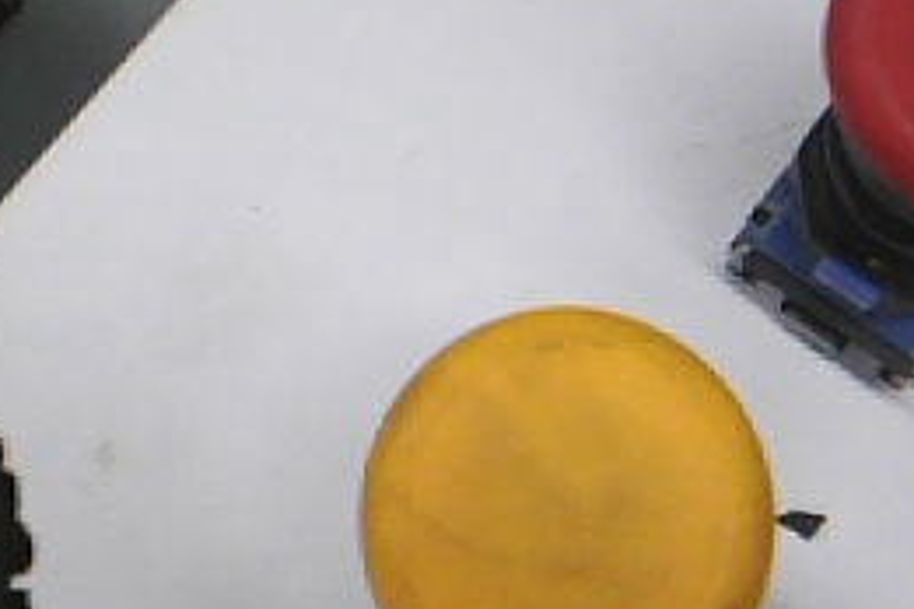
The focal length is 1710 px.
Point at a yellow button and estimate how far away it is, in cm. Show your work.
Pixel: (565, 530)
Opposite edges: (365, 521), (772, 521)
Size in pixels = 772 - 365 = 407 px
Actual size: about 3.7 cm
Distance from the camera = focal length * actual size / size in pixels = 1710 * 3.7 / 407 = 15.5 cm
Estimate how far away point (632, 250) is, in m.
0.24
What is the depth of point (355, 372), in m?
0.24
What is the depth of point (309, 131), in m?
0.25
